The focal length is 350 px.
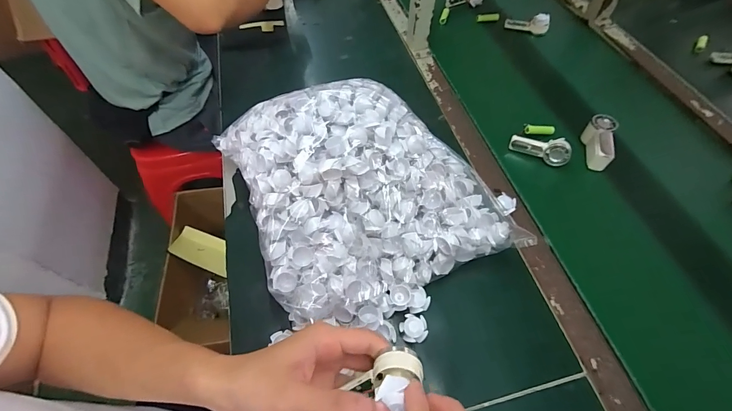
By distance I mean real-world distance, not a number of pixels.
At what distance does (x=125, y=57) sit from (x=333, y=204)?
1.951 ft

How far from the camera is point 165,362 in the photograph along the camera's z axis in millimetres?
287

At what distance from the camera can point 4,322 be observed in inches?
10.62

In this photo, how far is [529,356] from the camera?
16.12 inches

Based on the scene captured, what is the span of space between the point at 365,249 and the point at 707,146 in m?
0.634

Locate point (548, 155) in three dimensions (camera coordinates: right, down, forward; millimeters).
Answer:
(297, -81, 566)

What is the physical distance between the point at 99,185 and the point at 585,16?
4.699ft

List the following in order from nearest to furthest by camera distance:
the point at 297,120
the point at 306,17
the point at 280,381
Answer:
the point at 280,381
the point at 297,120
the point at 306,17

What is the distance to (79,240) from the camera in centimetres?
98.0

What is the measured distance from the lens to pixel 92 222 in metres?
1.041

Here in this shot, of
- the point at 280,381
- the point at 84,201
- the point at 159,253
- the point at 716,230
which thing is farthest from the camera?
the point at 159,253

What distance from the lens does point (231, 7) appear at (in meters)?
0.522

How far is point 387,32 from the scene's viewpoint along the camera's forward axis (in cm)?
77.1

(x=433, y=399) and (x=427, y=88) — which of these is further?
(x=427, y=88)

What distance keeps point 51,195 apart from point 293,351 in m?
1.048

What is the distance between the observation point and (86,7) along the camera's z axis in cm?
61.1

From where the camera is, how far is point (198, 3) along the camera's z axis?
501 millimetres

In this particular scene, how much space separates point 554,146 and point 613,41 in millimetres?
388

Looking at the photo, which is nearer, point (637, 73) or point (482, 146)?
point (482, 146)

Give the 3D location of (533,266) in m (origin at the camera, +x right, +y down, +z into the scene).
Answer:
(0.228, 0.083, 0.472)

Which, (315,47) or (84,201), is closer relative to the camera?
(315,47)

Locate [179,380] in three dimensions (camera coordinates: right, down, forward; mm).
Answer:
(-151, 142, 282)

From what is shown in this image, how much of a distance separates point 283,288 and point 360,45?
0.572 m
